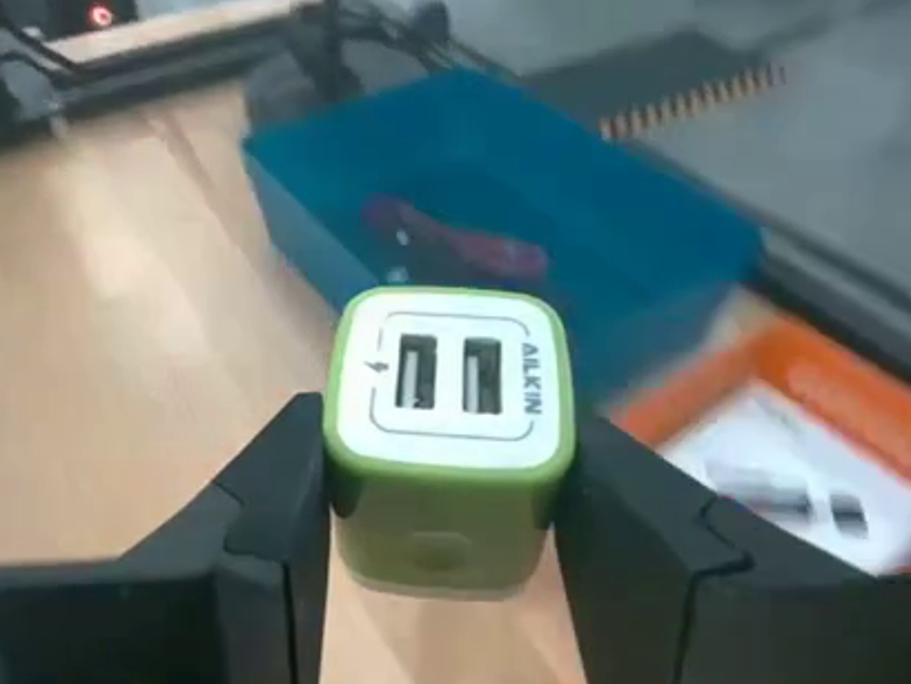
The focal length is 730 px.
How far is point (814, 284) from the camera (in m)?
0.406
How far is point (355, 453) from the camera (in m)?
0.088
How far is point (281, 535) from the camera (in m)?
0.067
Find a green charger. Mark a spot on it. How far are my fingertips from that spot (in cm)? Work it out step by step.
Where the fingertips would meet: at (449, 442), depth: about 10.9 cm
Green charger: at (451, 424), depth: about 9.1 cm
Ahead = object depth - fingertip depth = 9.1 - 10.9 = -1.8 cm
Right of the fingertips: about -0.1 cm
Down from the fingertips: about -0.5 cm
Straight-line distance = sqrt(ahead^2 + right^2 + down^2) = sqrt((-1.8)^2 + (-0.1)^2 + (-0.5)^2) = 1.9 cm
